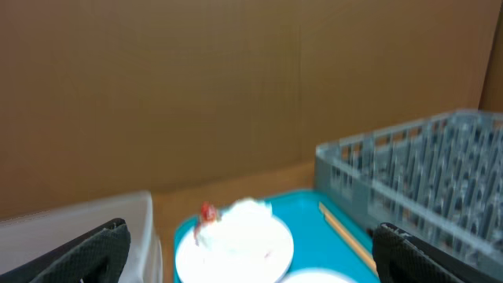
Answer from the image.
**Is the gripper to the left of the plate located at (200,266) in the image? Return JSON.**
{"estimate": false}

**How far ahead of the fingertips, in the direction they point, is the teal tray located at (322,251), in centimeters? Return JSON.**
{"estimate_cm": 21.7}

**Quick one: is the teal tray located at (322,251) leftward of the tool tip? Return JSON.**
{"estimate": false}

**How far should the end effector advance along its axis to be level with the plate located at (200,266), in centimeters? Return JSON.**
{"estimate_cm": 20.1}

